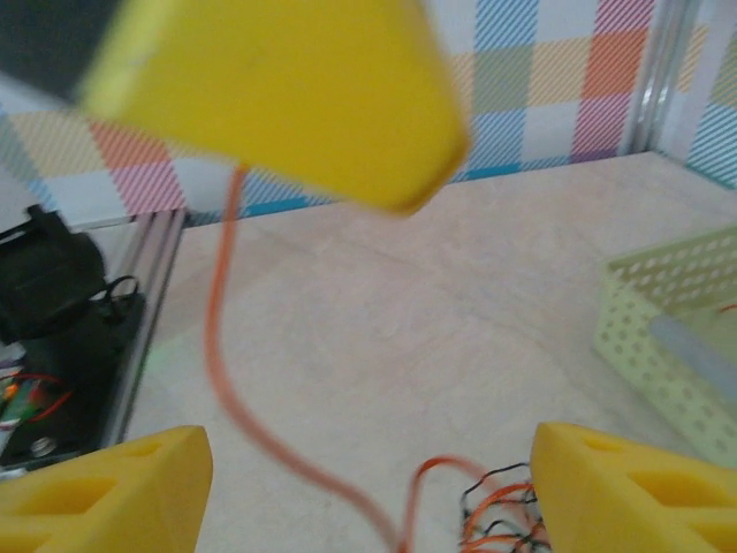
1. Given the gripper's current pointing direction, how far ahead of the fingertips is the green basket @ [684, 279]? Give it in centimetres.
26.9 cm
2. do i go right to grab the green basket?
yes
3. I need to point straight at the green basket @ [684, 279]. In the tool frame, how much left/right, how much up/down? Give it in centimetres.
26.5 cm to the right; 9.4 cm down
